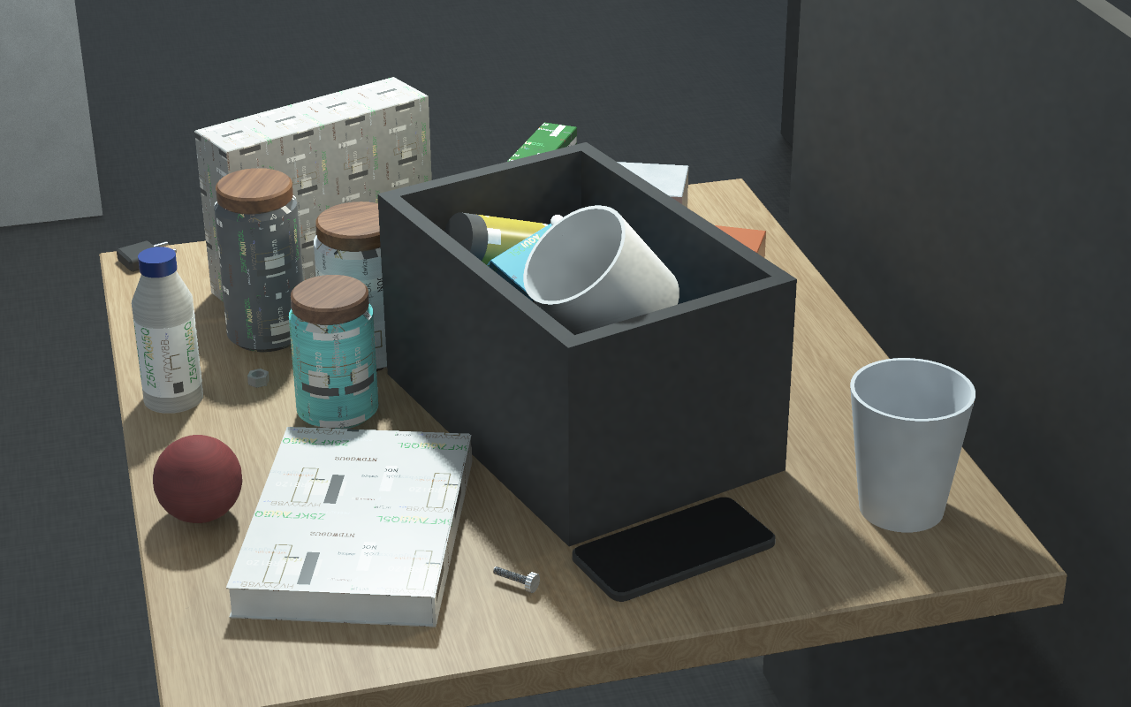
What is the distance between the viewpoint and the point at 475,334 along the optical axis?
1.527m

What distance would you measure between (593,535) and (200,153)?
0.538 m

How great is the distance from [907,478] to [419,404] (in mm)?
426

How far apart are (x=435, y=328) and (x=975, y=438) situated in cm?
48.3

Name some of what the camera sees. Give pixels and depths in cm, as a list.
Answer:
- phone (672, 549): 146.5 cm
- jar (258, 256): 168.8 cm

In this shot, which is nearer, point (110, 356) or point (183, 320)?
point (183, 320)

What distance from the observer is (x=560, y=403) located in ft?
4.696

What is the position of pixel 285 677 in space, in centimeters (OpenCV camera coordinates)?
(-19.0, 22.0, 135.0)

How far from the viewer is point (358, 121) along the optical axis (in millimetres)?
1787

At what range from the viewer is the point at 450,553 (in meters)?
1.464

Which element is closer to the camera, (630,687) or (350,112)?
(350,112)

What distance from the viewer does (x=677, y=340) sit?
1.450m

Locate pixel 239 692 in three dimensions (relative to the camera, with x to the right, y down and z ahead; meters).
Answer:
(-0.219, 0.228, 1.337)

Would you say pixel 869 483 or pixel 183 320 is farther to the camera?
pixel 183 320

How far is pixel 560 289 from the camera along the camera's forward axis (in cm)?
152.5

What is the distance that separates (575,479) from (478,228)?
0.851ft

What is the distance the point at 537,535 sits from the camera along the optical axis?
149.5 cm

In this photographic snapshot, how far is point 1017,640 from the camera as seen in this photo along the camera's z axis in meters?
1.686
